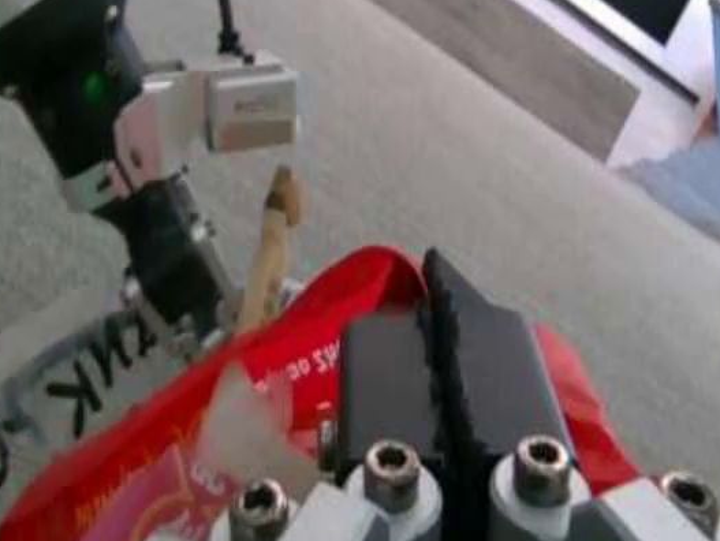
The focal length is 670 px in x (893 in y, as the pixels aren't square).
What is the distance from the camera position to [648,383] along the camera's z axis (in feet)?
4.99

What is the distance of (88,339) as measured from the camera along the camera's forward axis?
0.891 ft

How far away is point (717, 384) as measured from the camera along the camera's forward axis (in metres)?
1.76

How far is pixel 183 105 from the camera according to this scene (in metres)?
0.27

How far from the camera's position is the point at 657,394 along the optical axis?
1.52 m

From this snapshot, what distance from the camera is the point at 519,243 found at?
165.6 cm

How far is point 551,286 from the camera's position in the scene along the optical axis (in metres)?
1.59
